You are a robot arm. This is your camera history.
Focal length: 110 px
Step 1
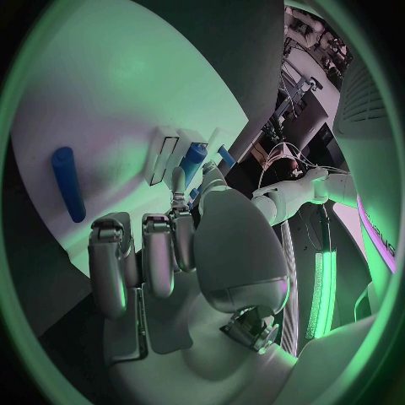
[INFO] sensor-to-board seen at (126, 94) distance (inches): 2
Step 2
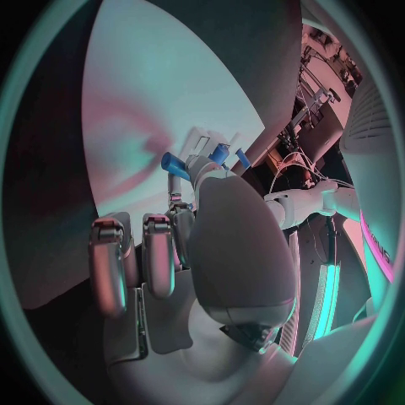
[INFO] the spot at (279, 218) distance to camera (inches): 12
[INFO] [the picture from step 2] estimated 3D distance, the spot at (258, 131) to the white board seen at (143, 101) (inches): 12
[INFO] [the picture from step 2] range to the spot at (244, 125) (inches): 8
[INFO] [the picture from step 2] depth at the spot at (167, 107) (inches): 3
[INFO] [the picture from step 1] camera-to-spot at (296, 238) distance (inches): 80
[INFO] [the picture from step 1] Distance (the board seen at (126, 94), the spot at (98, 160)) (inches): 2
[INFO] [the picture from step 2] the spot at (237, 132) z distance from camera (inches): 8
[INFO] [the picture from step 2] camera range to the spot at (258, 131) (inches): 10
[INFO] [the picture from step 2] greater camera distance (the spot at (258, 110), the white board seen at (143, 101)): spot at (258, 110)
